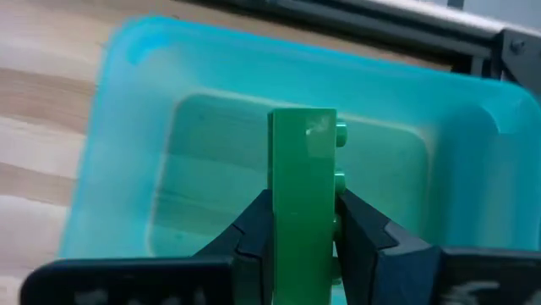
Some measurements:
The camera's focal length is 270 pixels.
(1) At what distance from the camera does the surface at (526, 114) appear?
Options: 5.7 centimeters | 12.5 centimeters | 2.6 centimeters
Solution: 12.5 centimeters
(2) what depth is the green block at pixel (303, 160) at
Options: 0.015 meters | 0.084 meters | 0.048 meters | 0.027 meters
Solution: 0.084 meters
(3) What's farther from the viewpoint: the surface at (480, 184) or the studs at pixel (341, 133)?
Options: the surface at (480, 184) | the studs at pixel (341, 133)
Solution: the surface at (480, 184)
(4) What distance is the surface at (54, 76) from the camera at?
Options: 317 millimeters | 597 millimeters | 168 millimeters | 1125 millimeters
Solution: 168 millimeters
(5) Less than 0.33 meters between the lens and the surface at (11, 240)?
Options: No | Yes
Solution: Yes
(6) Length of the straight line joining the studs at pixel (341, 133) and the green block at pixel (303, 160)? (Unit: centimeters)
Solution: 1.6 centimeters
